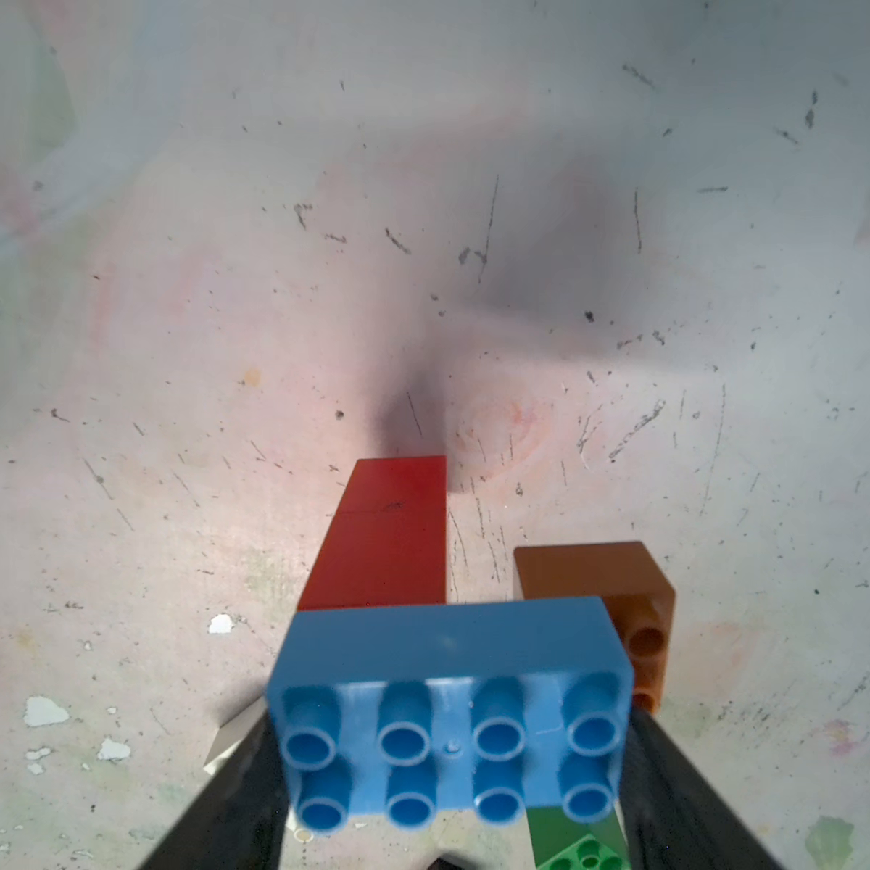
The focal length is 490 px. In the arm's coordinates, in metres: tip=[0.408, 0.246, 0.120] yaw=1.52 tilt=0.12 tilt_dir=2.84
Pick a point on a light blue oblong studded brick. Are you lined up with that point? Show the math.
Light blue oblong studded brick: pixel (447, 679)
Going straight down, the gripper lands at: (445, 728)
Error right in the picture ≈ 0.000 m
Error up in the picture ≈ 0.021 m
Picture right, in the arm's axes = (cos(yaw), sin(yaw)) = (cos(1.52), sin(1.52)) = (0.051, 0.999)
Picture up, in the arm's axes = (-sin(yaw), cos(yaw)) = (-0.999, 0.051)
Move = error right * picture right + error up * picture up = 0.000 * (0.051, 0.999) + 0.021 * (-0.999, 0.051) = (-0.021, 0.001) m
Target = tip + move = (0.408, 0.246) + (-0.021, 0.001) = (0.387, 0.247) m
Length of the move = sqrt((-0.021)^2 + 0.001^2) = 0.021 m
Lined up (within 0.02 m)? 0.021 >= 0.02, so no
